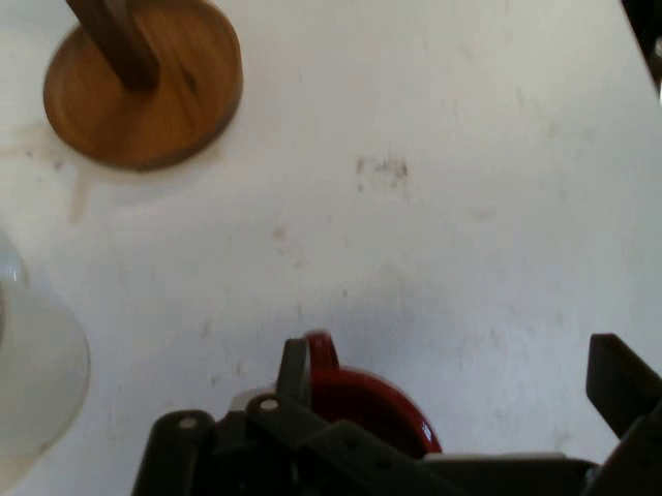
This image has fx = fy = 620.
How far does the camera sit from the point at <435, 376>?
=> Approx. 35.7 cm
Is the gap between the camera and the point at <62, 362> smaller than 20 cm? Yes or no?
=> No
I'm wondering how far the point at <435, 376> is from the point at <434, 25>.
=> Approx. 25.3 cm
